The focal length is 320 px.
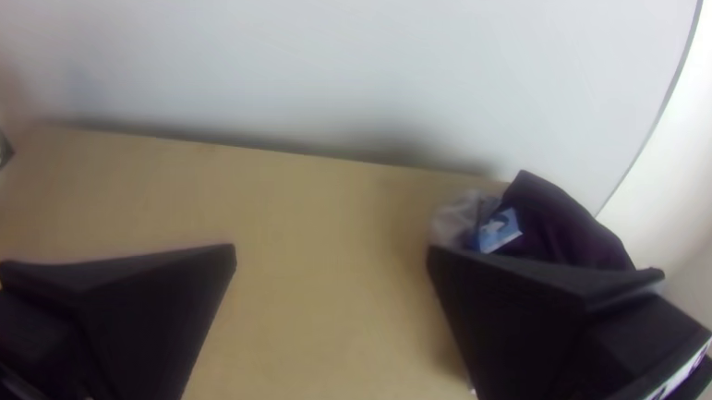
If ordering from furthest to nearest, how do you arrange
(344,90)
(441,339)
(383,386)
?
(344,90), (441,339), (383,386)

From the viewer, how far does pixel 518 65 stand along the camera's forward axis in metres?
0.454

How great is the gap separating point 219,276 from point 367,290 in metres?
0.276

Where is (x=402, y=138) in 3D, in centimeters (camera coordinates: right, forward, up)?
(9.0, 60.3, 11.9)

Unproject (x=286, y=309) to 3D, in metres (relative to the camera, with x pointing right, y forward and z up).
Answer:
(-0.074, 0.329, -0.122)

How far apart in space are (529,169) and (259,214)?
55.6 cm

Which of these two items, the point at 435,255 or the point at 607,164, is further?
the point at 607,164

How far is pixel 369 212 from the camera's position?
0.429m

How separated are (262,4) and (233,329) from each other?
0.472 m

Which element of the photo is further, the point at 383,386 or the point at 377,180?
the point at 377,180

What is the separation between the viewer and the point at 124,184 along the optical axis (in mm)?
419

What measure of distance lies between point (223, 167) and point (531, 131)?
0.567 meters

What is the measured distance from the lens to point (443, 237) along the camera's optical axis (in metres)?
0.364

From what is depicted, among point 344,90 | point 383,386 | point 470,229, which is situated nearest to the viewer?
point 383,386

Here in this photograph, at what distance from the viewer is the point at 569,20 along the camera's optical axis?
37.2cm

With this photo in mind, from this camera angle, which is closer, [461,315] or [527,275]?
[527,275]

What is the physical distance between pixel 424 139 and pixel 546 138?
260mm

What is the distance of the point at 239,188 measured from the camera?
1.436 feet

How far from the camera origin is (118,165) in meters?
0.444

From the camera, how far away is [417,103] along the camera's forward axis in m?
0.541

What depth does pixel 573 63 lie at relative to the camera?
1.400 feet

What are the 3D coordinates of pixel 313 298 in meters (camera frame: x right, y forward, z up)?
(-0.046, 0.340, -0.111)

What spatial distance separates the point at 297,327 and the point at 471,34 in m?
0.481
